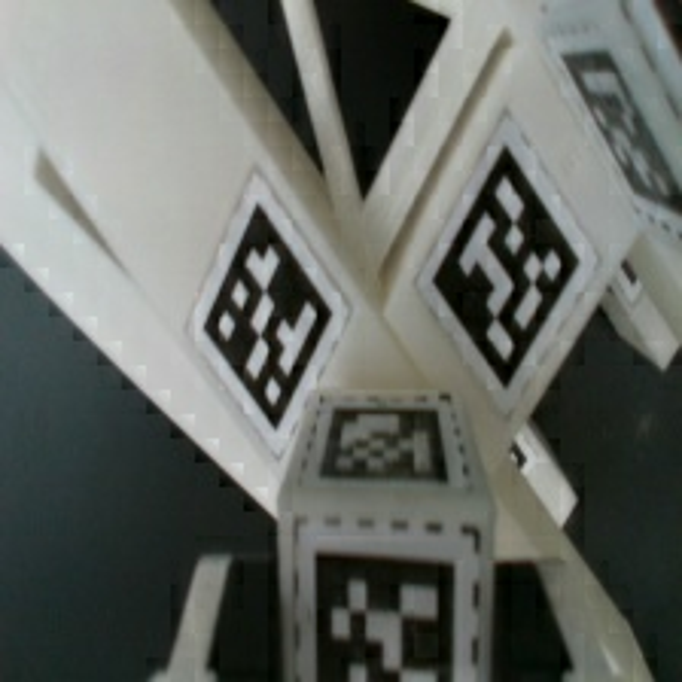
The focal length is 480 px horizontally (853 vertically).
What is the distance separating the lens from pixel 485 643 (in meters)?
0.068

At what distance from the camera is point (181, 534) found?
223 mm

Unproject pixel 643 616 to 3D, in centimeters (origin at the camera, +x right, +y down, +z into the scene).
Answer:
(13.0, 6.9, 21.0)

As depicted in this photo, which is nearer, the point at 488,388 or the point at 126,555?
the point at 488,388

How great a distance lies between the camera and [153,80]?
0.315 ft

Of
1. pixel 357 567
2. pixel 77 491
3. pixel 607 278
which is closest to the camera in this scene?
pixel 357 567

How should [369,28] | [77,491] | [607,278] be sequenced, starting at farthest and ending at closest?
[77,491] → [369,28] → [607,278]

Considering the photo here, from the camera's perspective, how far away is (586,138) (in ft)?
0.300

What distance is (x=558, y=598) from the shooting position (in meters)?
0.073

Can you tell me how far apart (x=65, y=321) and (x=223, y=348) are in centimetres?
14.4

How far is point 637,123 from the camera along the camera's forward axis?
69 millimetres

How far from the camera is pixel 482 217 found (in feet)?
0.314

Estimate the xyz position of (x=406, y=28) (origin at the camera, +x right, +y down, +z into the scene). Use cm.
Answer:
(2.3, -6.5, 18.2)

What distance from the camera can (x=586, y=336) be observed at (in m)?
0.194

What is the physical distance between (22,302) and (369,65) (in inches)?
6.33

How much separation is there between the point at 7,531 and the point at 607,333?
10.81 inches

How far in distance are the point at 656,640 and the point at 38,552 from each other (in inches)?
11.22

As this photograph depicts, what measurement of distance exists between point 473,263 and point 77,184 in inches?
3.25

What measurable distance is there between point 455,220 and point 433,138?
0.013 meters

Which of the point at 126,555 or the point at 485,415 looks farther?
the point at 126,555

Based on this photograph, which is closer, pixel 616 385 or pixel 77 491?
pixel 616 385

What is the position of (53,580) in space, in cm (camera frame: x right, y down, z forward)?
(-14.1, 6.6, 23.3)

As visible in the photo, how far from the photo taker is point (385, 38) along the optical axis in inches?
7.19
